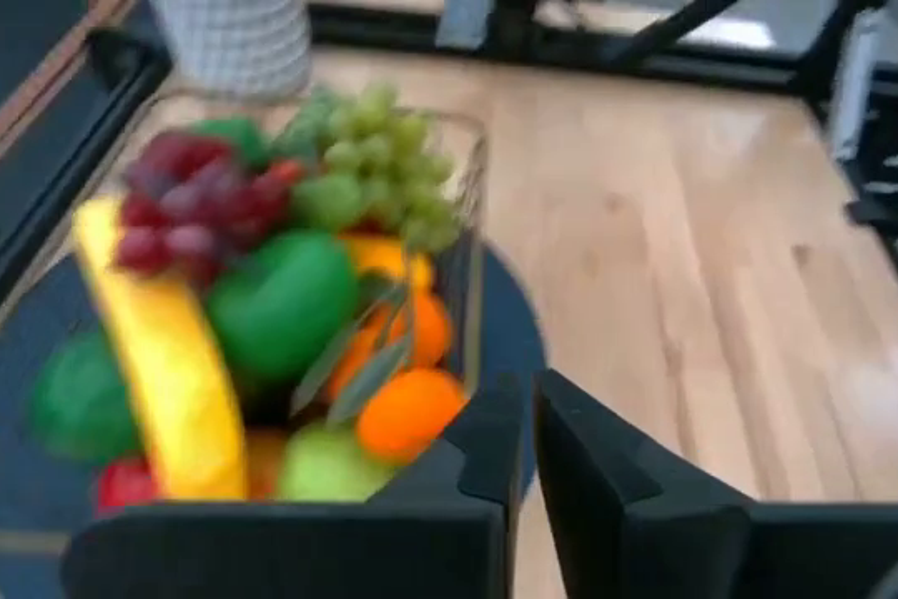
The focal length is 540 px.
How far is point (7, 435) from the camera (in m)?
0.33
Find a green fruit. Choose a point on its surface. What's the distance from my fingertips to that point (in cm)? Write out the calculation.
Where the fingertips would meet: pixel (524, 398), depth ≈ 11.0 cm
Green fruit: pixel (280, 308), depth ≈ 23.7 cm
Forward = object depth - fingertip depth = 23.7 - 11.0 = 12.7 cm
Right of the fingertips ≈ -9.6 cm
Down from the fingertips ≈ -1.7 cm
Straight-line distance = sqrt(forward^2 + right^2 + down^2) = sqrt(12.7^2 + (-9.6)^2 + (-1.7)^2) = 16.0 cm
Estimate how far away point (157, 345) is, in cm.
22.1
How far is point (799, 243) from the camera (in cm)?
49.6
